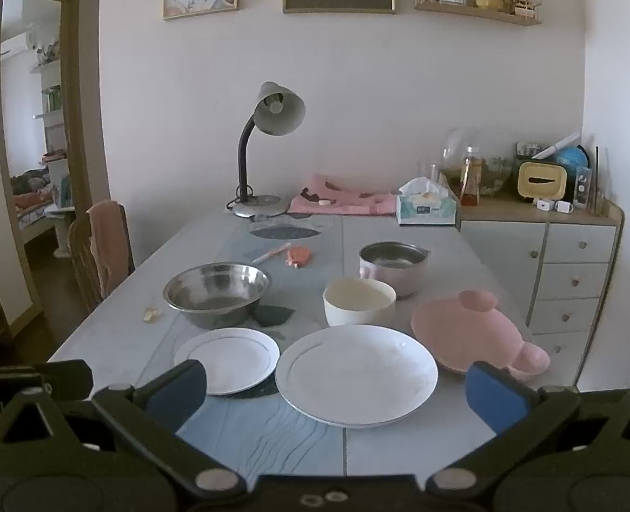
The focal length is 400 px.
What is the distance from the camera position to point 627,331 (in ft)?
3.337

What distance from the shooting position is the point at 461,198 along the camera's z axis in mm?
1188

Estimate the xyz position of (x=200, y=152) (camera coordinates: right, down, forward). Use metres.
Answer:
(-0.426, -0.385, 1.419)

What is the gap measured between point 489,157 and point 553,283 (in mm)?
483

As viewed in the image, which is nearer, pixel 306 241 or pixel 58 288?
pixel 306 241

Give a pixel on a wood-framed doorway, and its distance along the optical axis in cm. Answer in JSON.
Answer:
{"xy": [40, 129], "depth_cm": 291.1}

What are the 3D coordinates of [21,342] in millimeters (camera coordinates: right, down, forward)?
(-1711, 480, 1844)

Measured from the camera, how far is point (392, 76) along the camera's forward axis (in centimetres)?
128.2

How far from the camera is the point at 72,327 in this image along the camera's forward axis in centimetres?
202.8

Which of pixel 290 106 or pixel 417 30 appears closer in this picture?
pixel 290 106

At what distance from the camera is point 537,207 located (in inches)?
46.45

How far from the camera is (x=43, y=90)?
8.644 ft

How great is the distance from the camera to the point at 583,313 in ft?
3.916

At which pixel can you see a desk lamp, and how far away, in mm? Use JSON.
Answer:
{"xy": [280, 112], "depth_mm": 1069}

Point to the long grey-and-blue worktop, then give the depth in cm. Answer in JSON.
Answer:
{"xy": [390, 442], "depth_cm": 41.2}

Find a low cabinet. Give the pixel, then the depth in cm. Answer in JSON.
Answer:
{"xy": [552, 270], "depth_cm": 113.7}

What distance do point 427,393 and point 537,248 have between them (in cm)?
88.8

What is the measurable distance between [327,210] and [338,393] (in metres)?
0.805

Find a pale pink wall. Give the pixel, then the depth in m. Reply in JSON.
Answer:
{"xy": [373, 80], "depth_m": 1.293}

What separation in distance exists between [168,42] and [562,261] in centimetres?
156.6

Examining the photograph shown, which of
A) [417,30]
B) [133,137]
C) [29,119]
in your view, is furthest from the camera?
[29,119]

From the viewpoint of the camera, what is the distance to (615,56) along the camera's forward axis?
0.971 meters
